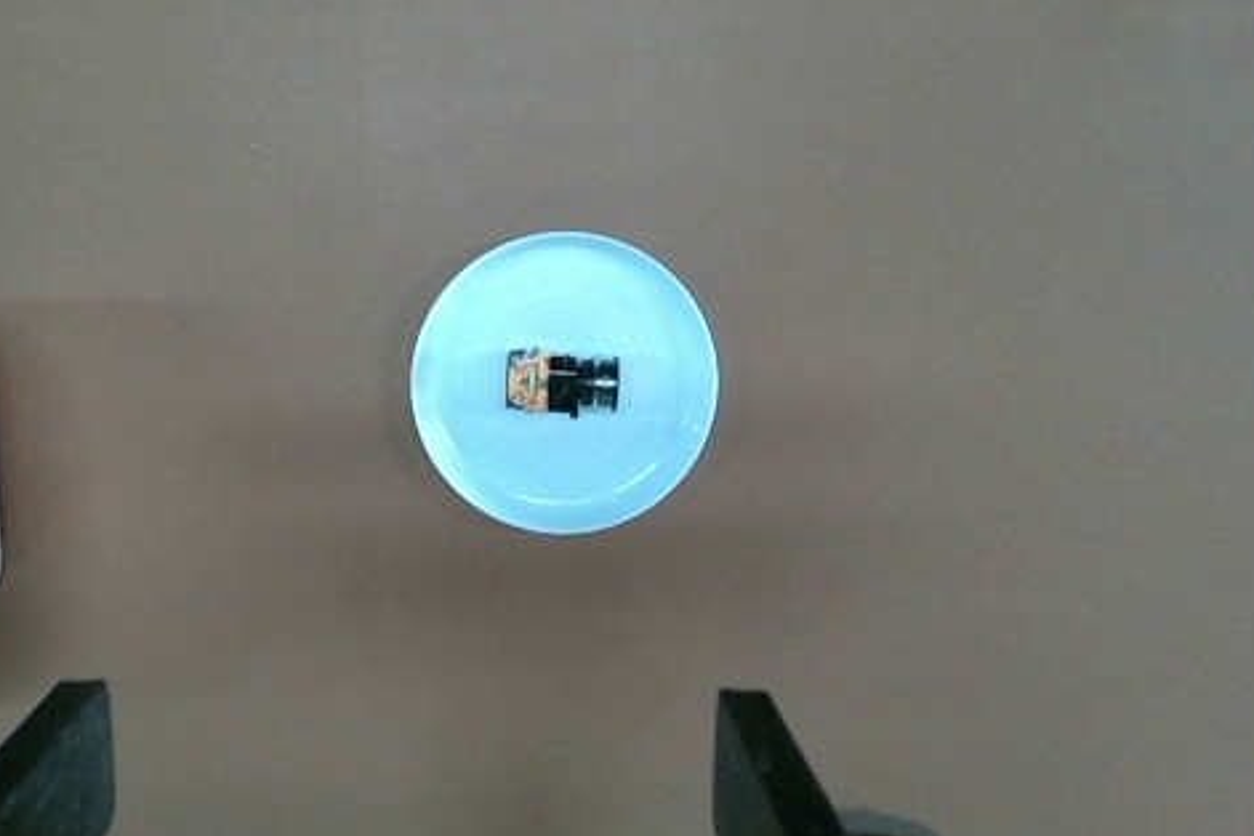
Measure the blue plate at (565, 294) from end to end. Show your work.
True size ~ 18.2 cm
Opposite edges: (428, 314), (698, 449)
Size in pixels = sqrt((698 - 428)**2 + (449 - 314)**2) = 302 px
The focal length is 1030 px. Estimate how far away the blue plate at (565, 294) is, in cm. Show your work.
Depth = focal length * true size / size in pixels = 1030 * 18.2 / 302 = 62.1 cm
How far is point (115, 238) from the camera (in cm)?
62.7
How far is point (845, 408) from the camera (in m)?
0.637
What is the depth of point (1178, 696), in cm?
65.9
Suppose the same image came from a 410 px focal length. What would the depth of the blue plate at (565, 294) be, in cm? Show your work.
Depth = focal length * true size / size in pixels = 410 * 18.2 / 302 = 24.7 cm
